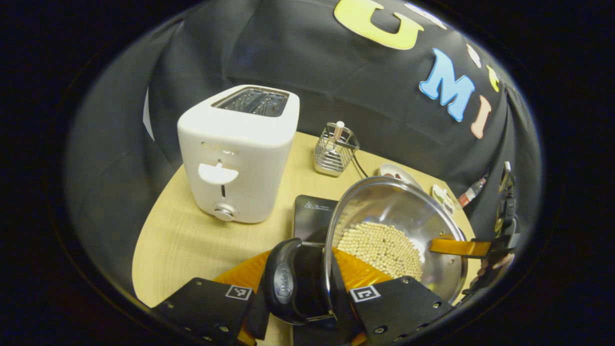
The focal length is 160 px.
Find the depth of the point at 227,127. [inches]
Maybe 4.4 inches.

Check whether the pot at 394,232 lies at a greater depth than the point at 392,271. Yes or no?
yes

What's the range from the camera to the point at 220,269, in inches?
Roughly 5.8 inches.

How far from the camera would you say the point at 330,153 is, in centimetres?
Depth: 35.9 centimetres.

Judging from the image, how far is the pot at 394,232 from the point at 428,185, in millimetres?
About 571 millimetres apart.

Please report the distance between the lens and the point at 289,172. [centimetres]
Depth: 34.6 centimetres.

